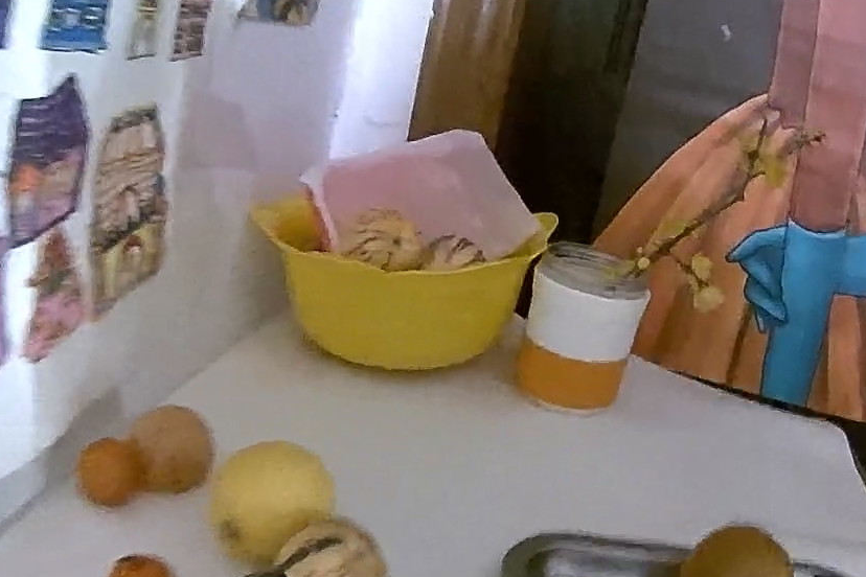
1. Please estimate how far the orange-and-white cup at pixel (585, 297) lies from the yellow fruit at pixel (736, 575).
24.1 cm
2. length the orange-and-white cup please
11.6 cm
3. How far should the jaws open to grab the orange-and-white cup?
7.7 cm
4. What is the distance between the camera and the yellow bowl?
50.5 cm
